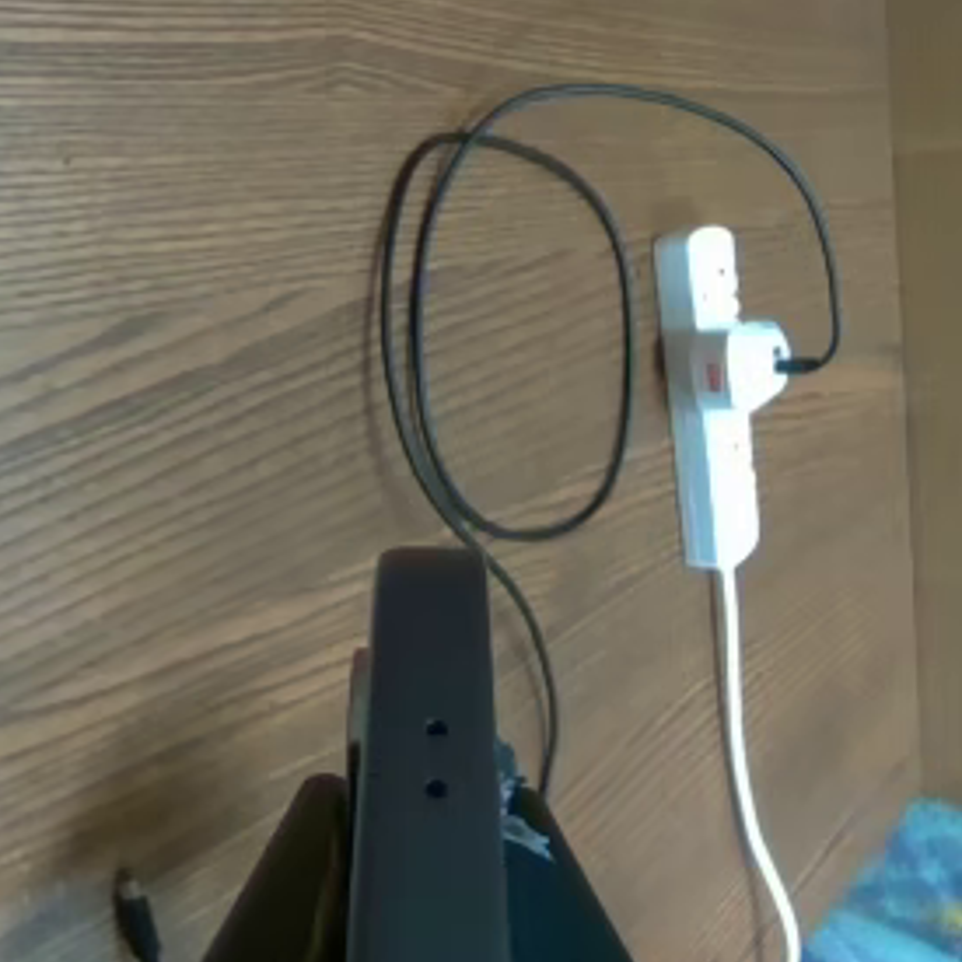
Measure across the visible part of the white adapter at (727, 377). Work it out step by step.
Actual size ≈ 20.5 cm
Edges: (712, 227), (746, 554)
Size in pixels = √((746 − 712)² + (554 − 227)²) = 329 px
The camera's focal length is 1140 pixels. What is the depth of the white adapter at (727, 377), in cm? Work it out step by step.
Distance = focal length × actual size / size in pixels = 1140 × 20.5 / 329 = 71.0 cm
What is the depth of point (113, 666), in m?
0.404
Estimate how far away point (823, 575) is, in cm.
87.5
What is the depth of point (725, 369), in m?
0.644
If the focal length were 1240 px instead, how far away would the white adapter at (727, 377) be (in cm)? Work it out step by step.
Distance = focal length × actual size / size in pixels = 1240 × 20.5 / 329 = 77.3 cm
